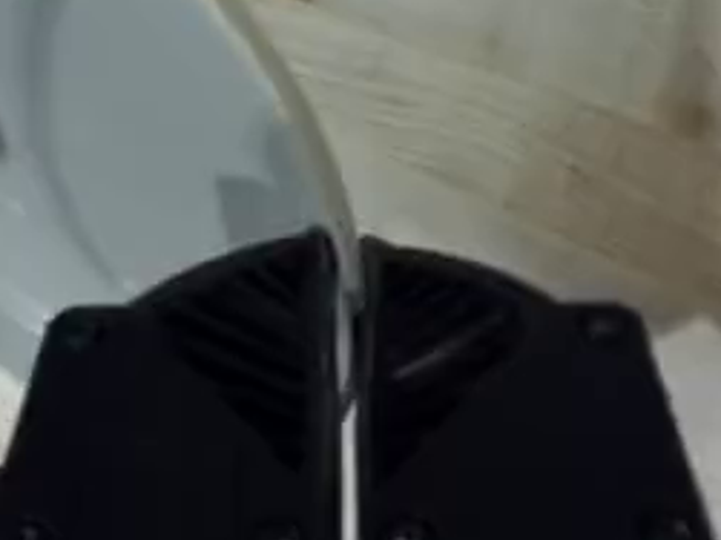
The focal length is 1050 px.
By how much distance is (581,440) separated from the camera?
0.132 meters

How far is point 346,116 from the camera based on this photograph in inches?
16.21

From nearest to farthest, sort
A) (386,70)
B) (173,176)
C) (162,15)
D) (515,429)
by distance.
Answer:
(515,429) → (162,15) → (173,176) → (386,70)

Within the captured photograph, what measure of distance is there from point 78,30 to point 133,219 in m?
0.044

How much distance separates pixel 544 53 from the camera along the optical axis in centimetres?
36.0

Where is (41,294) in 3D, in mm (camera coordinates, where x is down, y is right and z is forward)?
(6, -77, 253)

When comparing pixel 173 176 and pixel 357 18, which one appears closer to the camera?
pixel 173 176

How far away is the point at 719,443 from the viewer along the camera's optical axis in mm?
343

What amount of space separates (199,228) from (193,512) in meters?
0.104

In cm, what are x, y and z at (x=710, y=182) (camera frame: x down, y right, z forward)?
(-2.8, 11.0, 33.3)

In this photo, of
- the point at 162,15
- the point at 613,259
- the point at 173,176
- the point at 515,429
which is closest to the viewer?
the point at 515,429

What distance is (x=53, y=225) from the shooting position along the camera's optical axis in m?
0.240

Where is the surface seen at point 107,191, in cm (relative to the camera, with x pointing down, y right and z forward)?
(-1.7, -5.5, 22.7)

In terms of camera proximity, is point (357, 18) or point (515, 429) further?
point (357, 18)

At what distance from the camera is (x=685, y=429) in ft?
1.142

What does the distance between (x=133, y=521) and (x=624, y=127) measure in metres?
0.262

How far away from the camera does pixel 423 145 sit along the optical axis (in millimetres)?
393

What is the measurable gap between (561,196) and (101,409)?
0.251 metres

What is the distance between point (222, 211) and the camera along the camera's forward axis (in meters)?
0.213

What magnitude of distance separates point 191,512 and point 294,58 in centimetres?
32.2

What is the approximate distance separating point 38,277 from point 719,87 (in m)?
0.212

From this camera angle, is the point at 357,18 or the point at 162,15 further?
the point at 357,18

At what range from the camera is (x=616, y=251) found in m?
0.354
